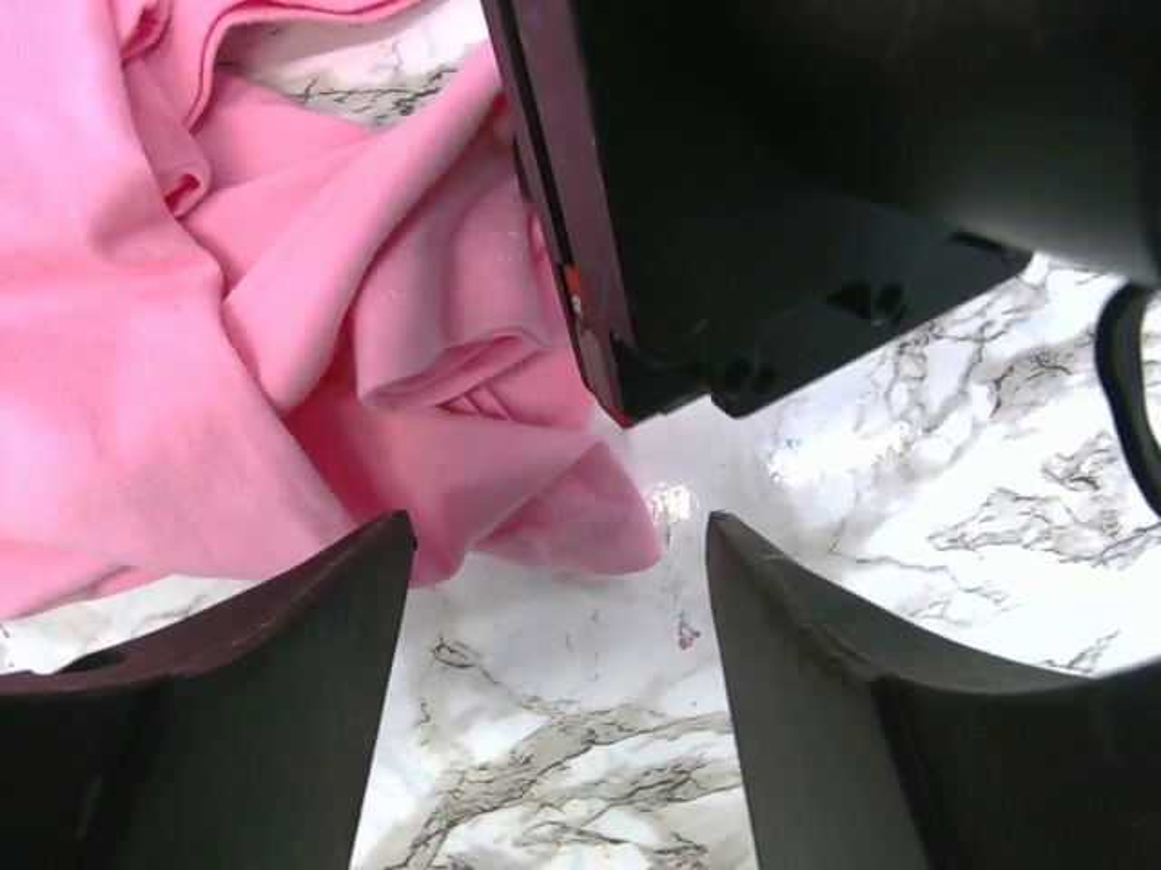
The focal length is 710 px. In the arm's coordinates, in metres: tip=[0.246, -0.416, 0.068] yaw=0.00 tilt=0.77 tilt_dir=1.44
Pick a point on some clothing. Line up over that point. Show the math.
Clothing: at (283, 330)
Where the gripper would land: (547, 509)
Offset right in the image ≈ -0.054 m
Offset up in the image ≈ 0.042 m
Image right, in the arm's axes = (cos(yaw), sin(yaw)) = (cos(0.00), sin(0.00)) = (1.000, 0.000)
Image up, in the arm's axes = (-sin(yaw), cos(yaw)) = (0.000, 1.000)
Move = offset right · image right + offset up · image up = -0.054 · (1.000, 0.000) + 0.042 · (0.000, 1.000) = (-0.054, 0.042) m
Goal = tip + move = (0.246, -0.416) + (-0.054, 0.042) = (0.192, -0.374) m
Distance to move = √((-0.054)² + 0.042²) = 0.068 m
Lined up before the move (within 0.02 m)? 0.068 ≥ 0.02, so no
